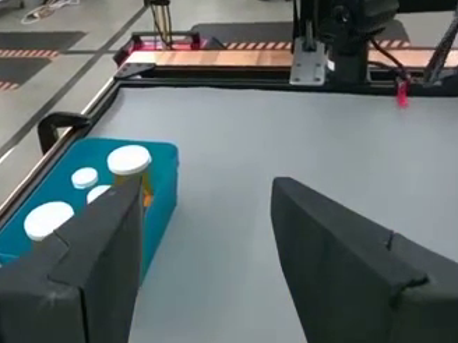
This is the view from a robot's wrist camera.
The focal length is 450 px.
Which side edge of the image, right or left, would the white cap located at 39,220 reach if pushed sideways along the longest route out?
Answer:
right
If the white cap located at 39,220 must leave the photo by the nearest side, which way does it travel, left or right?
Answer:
left
